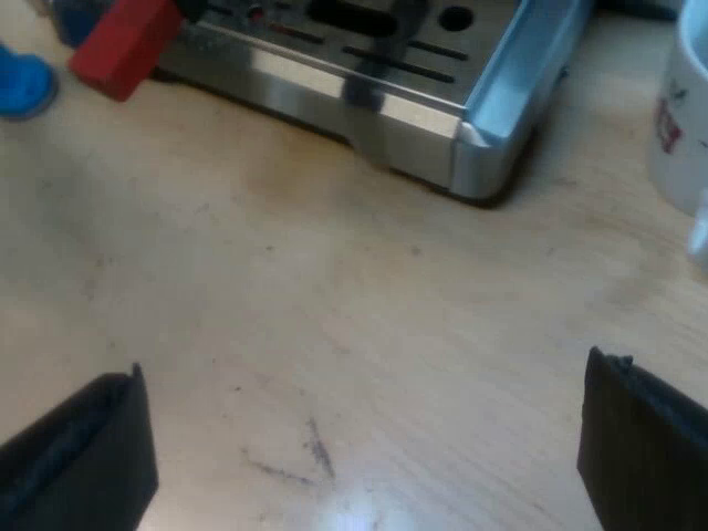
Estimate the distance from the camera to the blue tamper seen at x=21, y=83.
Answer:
17.7 in
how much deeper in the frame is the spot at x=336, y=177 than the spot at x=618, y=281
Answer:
2.3 in
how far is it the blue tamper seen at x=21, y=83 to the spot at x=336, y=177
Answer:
8.9 in
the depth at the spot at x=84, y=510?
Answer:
3.3 in
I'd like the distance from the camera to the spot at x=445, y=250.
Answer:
14.6 in
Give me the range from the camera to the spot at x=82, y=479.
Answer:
3.3 in
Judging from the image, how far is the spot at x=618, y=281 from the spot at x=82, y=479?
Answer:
12.2 in
